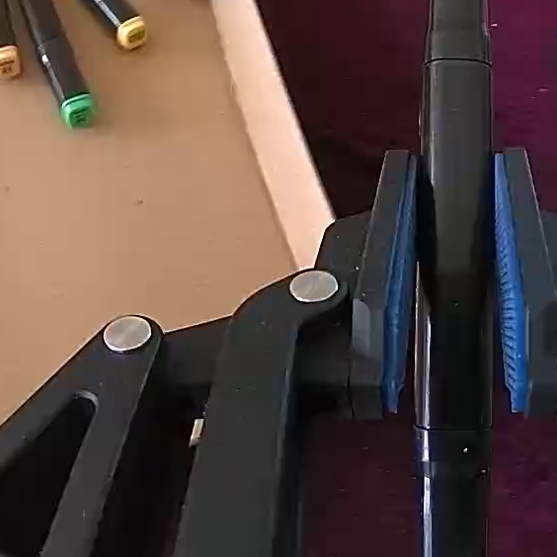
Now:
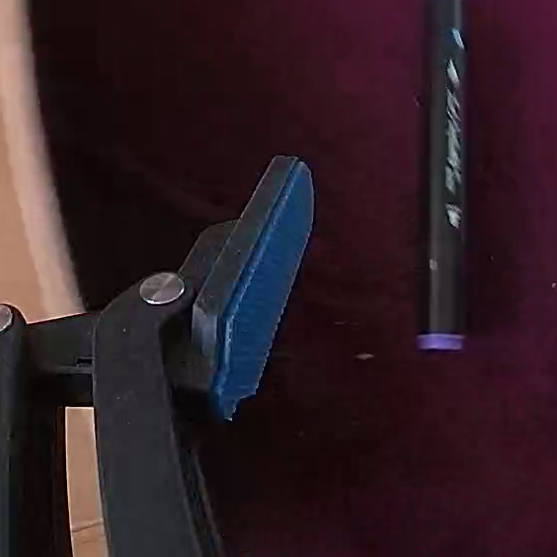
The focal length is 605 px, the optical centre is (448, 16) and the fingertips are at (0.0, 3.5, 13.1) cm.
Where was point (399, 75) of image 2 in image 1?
[537, 94]
